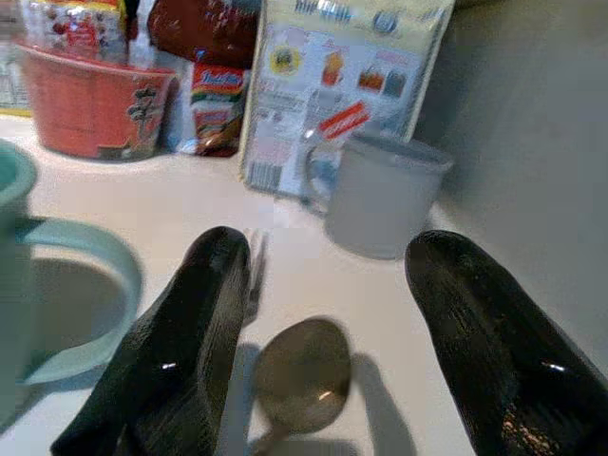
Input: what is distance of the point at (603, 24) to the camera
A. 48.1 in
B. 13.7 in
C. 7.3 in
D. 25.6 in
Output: C
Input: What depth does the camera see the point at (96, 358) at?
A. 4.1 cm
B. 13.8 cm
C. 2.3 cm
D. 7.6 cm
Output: B
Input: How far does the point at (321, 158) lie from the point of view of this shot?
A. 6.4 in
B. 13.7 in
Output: B
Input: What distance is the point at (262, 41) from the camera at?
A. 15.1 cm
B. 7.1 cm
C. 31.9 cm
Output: C
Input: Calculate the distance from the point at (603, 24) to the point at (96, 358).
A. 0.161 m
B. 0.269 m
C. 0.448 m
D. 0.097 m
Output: B
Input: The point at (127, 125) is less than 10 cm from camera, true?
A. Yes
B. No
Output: B
